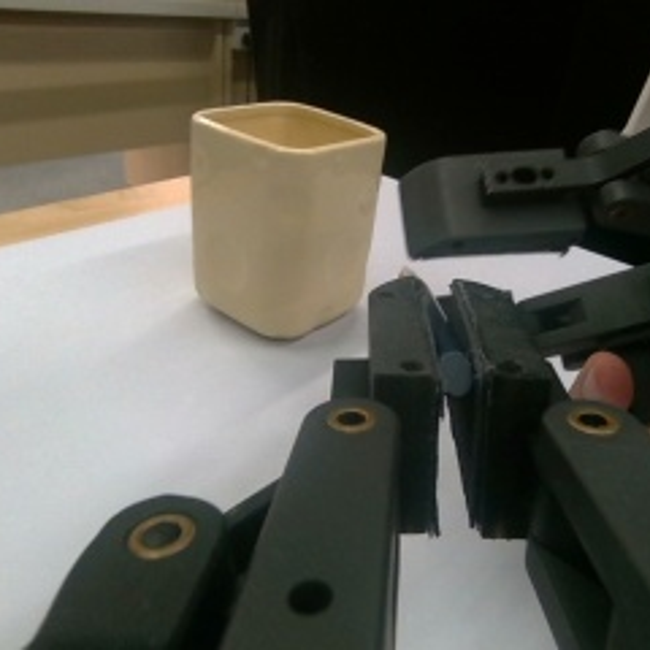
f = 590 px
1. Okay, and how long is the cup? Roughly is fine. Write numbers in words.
fourteen centimetres
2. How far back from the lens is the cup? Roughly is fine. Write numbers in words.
twenty-nine centimetres
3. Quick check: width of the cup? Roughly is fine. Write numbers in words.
ten centimetres
